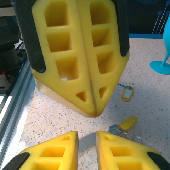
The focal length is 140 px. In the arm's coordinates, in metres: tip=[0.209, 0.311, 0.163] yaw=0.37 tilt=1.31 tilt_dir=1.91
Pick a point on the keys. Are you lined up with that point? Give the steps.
Keys: at (127, 123)
Going straight down, the gripper lands at: (87, 137)
Error right in the picture ~ 0.097 m
Error up in the picture ~ 0.114 m
Picture right, in the arm's axes = (cos(yaw), sin(yaw)) = (cos(0.37), sin(0.37)) = (0.932, 0.362)
Picture up, in the arm's axes = (-sin(yaw), cos(yaw)) = (-0.362, 0.932)
Move = error right * picture right + error up * picture up = 0.097 * (0.932, 0.362) + 0.114 * (-0.362, 0.932) = (0.049, 0.141) m
Target = tip + move = (0.209, 0.311) + (0.049, 0.141) = (0.258, 0.452) m
Length of the move = sqrt(0.049**2 + 0.141**2) = 0.149 m
Lined up (within 0.02 m)? 0.149 >= 0.02, so no
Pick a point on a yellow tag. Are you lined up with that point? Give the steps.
Yellow tag: at (126, 94)
Going straight down, the gripper lands at: (87, 137)
Error right in the picture ~ 0.111 m
Error up in the picture ~ 0.195 m
Picture right, in the arm's axes = (cos(yaw), sin(yaw)) = (cos(0.37), sin(0.37)) = (0.932, 0.362)
Picture up, in the arm's axes = (-sin(yaw), cos(yaw)) = (-0.362, 0.932)
Move = error right * picture right + error up * picture up = 0.111 * (0.932, 0.362) + 0.195 * (-0.362, 0.932) = (0.033, 0.222) m
Target = tip + move = (0.209, 0.311) + (0.033, 0.222) = (0.242, 0.533) m
Length of the move = sqrt(0.033**2 + 0.222**2) = 0.224 m
Lined up (within 0.02 m)? 0.224 >= 0.02, so no
